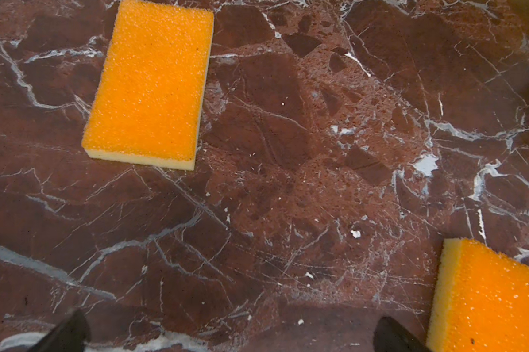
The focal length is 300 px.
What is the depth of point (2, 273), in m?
0.173
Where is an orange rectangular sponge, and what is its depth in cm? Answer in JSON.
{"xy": [142, 127], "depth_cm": 18.9}
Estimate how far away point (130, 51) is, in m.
0.207
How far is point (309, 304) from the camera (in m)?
0.181
